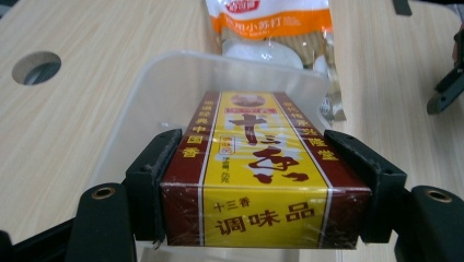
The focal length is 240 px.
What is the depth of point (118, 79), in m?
0.263
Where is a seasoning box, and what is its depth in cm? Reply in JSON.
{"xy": [263, 189], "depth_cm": 6.8}
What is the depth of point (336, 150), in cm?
9.0
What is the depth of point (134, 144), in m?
0.153
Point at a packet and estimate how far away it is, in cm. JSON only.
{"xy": [275, 32], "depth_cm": 28.1}
